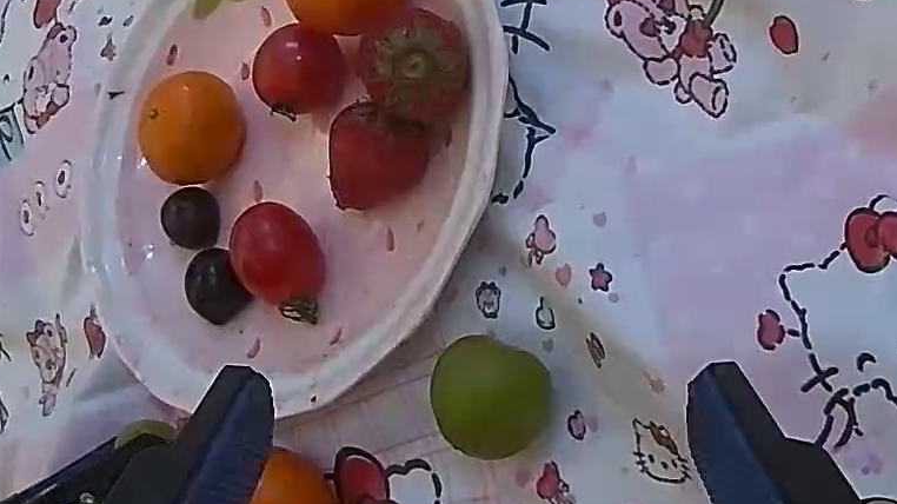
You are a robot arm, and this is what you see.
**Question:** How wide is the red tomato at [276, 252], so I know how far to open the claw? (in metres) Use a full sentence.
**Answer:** The width of the red tomato at [276, 252] is 0.033 metres.

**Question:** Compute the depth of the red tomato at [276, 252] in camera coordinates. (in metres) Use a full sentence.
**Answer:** Looking through the camera, the red tomato at [276, 252] is about 0.229 metres away.

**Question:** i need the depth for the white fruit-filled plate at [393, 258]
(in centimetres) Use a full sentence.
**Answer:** Along the camera's viewing axis, the white fruit-filled plate at [393, 258] is 22.8 centimetres out.

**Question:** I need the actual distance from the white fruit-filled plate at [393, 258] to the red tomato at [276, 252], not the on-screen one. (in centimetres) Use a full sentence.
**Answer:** The distance from the white fruit-filled plate at [393, 258] to the red tomato at [276, 252] is 3.9 centimetres.

